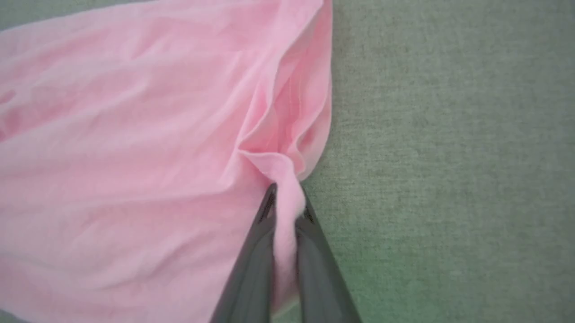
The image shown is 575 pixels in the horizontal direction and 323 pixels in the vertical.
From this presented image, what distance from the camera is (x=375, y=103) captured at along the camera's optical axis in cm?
10.4

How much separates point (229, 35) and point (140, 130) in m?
0.06

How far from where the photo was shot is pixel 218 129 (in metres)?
0.10

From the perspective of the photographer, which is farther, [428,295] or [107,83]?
[107,83]

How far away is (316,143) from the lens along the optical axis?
10.0 centimetres

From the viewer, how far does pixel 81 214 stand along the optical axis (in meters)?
0.10

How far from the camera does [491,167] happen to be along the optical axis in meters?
0.09

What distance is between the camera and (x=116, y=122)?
0.11m

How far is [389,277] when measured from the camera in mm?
92

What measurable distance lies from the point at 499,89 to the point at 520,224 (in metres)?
0.06

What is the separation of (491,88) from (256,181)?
0.12 metres

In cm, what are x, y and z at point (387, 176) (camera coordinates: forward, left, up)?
(9.8, -4.5, -0.8)

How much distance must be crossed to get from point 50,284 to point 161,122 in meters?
0.10

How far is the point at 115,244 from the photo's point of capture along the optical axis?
0.328 ft

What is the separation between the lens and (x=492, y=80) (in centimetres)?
10.1

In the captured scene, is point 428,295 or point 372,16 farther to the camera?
point 372,16

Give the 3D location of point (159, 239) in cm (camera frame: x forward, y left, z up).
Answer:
(9.8, 5.6, -3.6)

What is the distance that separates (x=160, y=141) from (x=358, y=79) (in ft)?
0.33

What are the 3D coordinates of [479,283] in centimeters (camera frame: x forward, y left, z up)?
(8.7, -8.0, -5.1)

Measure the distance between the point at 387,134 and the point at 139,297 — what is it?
0.13 m

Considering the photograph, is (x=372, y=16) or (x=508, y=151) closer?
(x=508, y=151)
